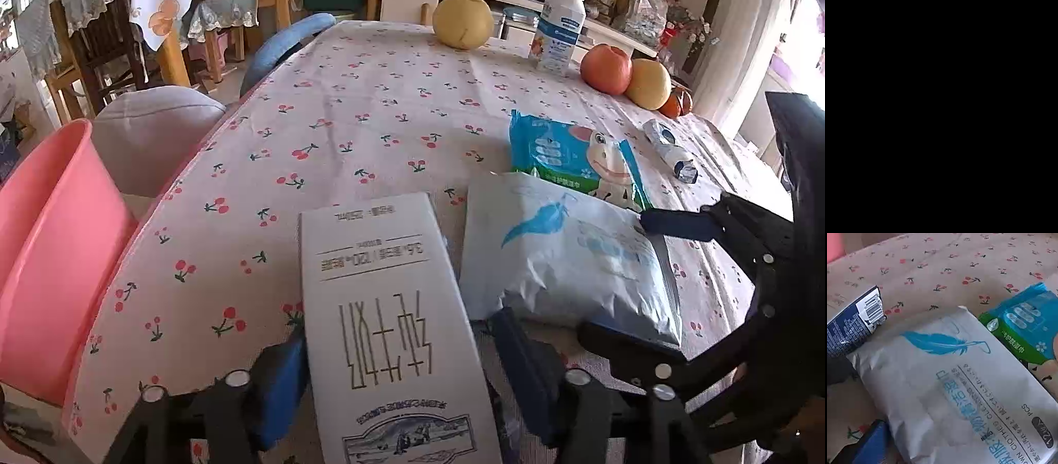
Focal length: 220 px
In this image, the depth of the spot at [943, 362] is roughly 4.6 inches.
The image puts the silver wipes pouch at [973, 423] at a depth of 3.8 inches.
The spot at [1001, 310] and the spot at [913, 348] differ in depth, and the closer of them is the spot at [913, 348].
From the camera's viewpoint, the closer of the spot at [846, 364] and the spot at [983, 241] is the spot at [846, 364].
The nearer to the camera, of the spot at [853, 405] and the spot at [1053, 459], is the spot at [1053, 459].
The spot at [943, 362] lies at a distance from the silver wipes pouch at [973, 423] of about 1.5 inches.
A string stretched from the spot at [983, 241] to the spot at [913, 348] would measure 8.6 inches.
